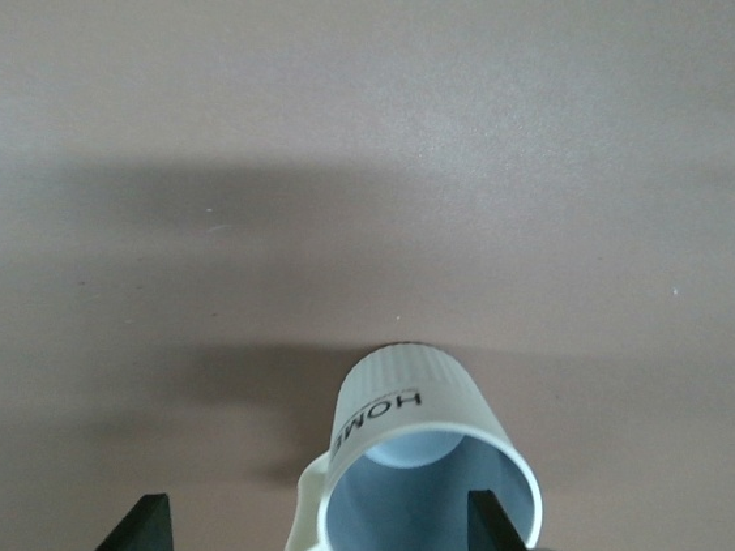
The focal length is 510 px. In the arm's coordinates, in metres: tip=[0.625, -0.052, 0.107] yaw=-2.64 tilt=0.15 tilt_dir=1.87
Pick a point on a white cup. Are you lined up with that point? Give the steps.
White cup: pixel (381, 534)
Spot straight below the gripper: (327, 454)
Offset right in the image ~ 0.022 m
Offset up in the image ~ -0.054 m
Image right, in the arm's axes = (cos(yaw), sin(yaw)) = (cos(-2.64), sin(-2.64)) = (-0.877, -0.481)
Image up, in the arm's axes = (-sin(yaw), cos(yaw)) = (0.481, -0.877)
Move = offset right * image right + offset up * image up = 0.022 * (-0.877, -0.481) + (-0.054) * (0.481, -0.877) = (-0.045, 0.037) m
New position = tip + move = (0.625, -0.052) + (-0.045, 0.037) = (0.580, -0.015) m
Length of the move = sqrt((-0.045)**2 + 0.037**2) = 0.058 m
Lined up (within 0.02 m)? 0.058 >= 0.02, so no
